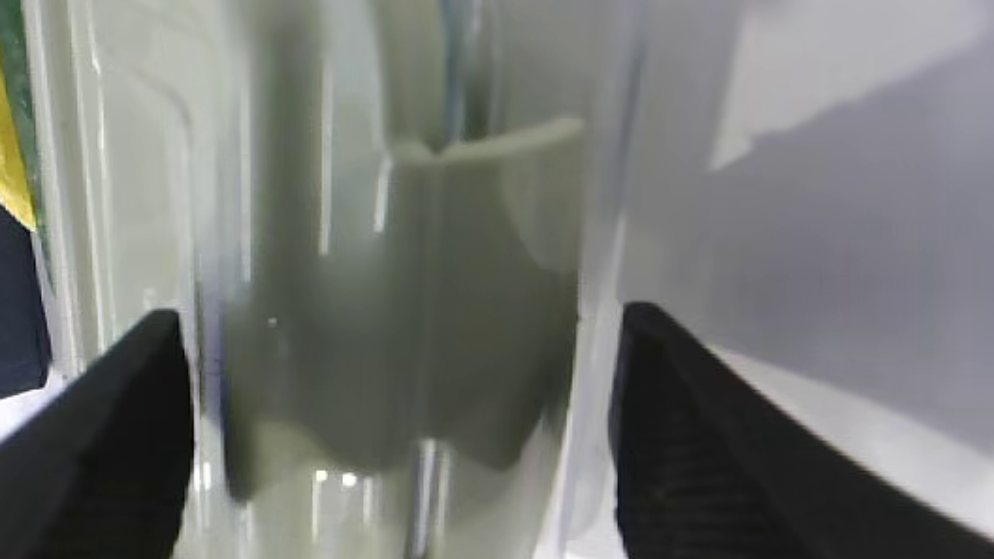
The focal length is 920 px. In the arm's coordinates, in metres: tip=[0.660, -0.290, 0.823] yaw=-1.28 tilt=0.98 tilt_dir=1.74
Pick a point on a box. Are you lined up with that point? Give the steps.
Box: at (326, 117)
Going straight down, the gripper lands at: (394, 369)
Error right in the picture ≈ 0.012 m (measured in the arm's xy plane; from this camera angle, the point appears left of the landing spot)
Error up in the picture ≈ 0.039 m
Picture right, in the arm's axes = (cos(yaw), sin(yaw)) = (cos(-1.28), sin(-1.28)) = (0.287, -0.958)
Picture up, in the arm's axes = (-sin(yaw), cos(yaw)) = (0.958, 0.287)
Move = error right · picture right + error up · picture up = 0.012 · (0.287, -0.958) + 0.039 · (0.958, 0.287) = (0.041, 0.000) m
Goal = tip + move = (0.660, -0.290) + (0.041, 0.000) = (0.701, -0.290) m
Distance to move = √(0.041² + 0.000²) = 0.041 m
Lined up (within 0.02 m)? 0.041 ≥ 0.02, so no
